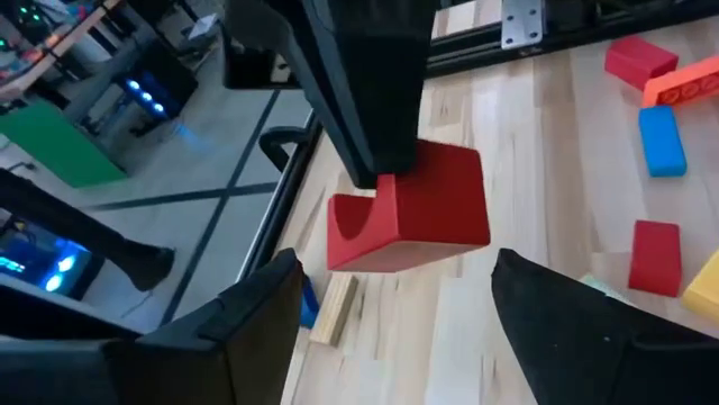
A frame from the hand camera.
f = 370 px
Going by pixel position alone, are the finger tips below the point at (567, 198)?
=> yes
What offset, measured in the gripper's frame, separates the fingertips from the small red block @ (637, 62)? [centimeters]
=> 27.0 cm right / 6.7 cm up / 30.1 cm forward
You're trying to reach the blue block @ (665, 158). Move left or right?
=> right
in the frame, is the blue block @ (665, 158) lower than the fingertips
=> no
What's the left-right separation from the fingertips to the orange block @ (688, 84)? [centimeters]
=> 29.2 cm right
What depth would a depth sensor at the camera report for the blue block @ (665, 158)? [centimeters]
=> 31.5 cm
